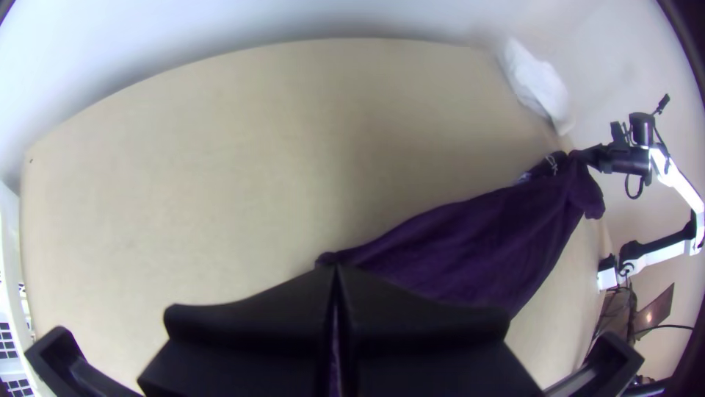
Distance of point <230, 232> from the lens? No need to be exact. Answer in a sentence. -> It's about 19 centimetres away.
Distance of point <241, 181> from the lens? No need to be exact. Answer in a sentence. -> It's about 21 centimetres away.
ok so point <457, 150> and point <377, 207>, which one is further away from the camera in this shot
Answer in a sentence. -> The more distant is point <457, 150>.
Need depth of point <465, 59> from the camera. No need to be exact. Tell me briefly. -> Roughly 42 centimetres.
